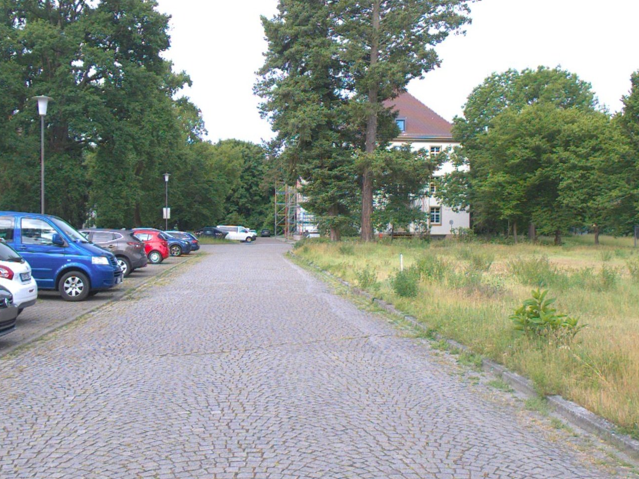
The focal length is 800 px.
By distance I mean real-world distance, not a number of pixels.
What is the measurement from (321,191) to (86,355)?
165 feet

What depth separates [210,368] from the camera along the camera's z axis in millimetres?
9130

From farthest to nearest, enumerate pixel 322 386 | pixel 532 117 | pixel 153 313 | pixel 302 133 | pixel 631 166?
pixel 532 117
pixel 302 133
pixel 631 166
pixel 153 313
pixel 322 386

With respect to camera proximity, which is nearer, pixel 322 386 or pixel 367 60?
pixel 322 386

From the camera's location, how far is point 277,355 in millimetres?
9964

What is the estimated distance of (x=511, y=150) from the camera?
64.1 metres

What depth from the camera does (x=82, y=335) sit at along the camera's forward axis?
12430 millimetres

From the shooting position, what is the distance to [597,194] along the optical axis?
170 ft

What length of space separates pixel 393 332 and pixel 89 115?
6694 cm

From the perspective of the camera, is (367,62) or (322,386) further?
(367,62)

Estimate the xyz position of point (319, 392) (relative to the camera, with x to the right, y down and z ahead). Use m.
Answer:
(0.00, 1.39, 7.63)

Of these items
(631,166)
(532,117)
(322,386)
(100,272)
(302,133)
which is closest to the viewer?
(322,386)

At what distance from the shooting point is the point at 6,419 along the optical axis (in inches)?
265

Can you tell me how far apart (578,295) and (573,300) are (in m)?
0.42

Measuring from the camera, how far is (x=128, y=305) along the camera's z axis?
17353 millimetres

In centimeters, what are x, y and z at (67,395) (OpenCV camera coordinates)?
(-240, 142, 757)

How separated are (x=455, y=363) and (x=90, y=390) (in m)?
4.35

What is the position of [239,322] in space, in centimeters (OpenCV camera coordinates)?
(-134, 132, 1338)

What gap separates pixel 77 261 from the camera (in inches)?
717

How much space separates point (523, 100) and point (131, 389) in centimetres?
7579

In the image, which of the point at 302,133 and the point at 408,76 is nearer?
the point at 302,133

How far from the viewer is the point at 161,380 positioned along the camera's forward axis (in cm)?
836

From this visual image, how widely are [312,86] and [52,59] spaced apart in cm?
2572
